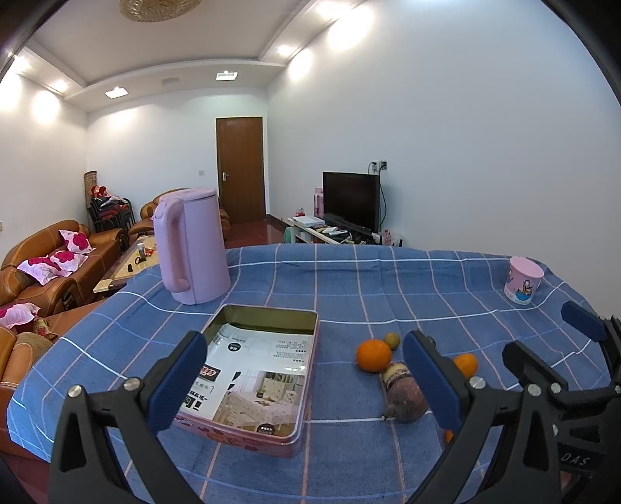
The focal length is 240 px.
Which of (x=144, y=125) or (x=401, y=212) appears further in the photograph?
(x=144, y=125)

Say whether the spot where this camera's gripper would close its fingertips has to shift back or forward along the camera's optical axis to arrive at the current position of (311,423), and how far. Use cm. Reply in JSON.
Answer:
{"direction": "forward", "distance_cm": 8.3}

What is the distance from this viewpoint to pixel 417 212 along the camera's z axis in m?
1.47

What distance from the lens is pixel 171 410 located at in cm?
6.5

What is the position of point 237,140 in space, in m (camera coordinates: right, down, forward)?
(-1.214, -2.305, 3.827)

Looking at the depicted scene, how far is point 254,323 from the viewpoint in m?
0.36

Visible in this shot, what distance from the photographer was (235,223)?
4.35m

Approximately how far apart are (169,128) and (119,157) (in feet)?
3.45

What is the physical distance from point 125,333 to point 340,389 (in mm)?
358

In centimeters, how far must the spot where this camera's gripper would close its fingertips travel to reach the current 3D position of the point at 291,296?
33.4

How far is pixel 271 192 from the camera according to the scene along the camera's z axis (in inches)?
167.74

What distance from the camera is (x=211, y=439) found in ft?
0.60

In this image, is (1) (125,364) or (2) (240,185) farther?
(2) (240,185)

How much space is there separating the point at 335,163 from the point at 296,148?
102.8 cm

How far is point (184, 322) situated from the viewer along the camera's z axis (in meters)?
0.38

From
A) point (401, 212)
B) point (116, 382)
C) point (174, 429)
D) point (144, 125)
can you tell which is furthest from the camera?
point (144, 125)

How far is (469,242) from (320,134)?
78.31 inches

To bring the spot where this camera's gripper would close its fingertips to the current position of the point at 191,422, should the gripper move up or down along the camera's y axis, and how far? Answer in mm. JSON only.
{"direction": "down", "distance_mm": 117}

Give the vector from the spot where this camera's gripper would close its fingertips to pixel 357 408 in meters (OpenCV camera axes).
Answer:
(0.061, 0.127, 0.096)

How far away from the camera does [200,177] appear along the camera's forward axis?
3.74m

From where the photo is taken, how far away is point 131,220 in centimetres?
319.2

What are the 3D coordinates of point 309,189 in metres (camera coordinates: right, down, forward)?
(0.070, -0.953, 2.900)

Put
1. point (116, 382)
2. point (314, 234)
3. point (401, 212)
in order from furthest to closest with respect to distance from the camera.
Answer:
1. point (314, 234)
2. point (401, 212)
3. point (116, 382)

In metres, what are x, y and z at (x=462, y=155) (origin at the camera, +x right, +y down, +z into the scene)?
(0.908, -0.628, 1.030)

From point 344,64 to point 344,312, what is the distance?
94.62 inches

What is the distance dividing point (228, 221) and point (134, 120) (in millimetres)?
2727

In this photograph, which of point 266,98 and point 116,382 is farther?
point 266,98
